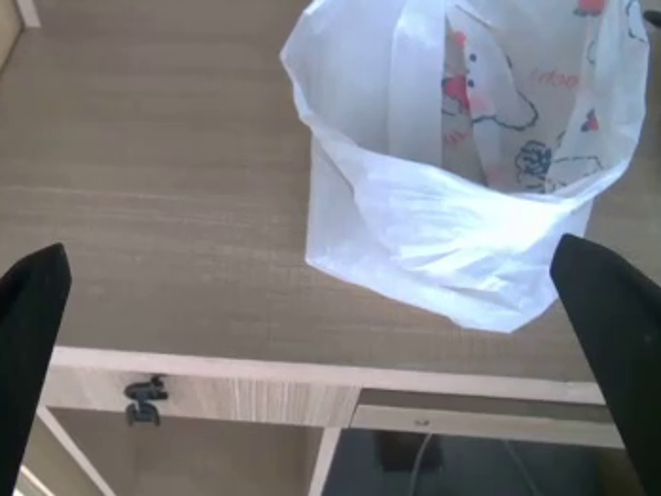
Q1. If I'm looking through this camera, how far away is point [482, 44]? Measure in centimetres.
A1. 54.5cm.

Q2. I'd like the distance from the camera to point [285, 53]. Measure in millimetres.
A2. Close to 473mm.

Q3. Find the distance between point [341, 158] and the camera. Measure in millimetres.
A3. Point [341, 158] sits about 385mm away.

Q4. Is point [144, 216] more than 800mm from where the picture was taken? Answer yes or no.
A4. No

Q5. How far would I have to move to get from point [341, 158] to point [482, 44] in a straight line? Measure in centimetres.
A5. Just about 22.5cm.

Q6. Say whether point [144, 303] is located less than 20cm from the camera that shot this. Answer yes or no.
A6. No

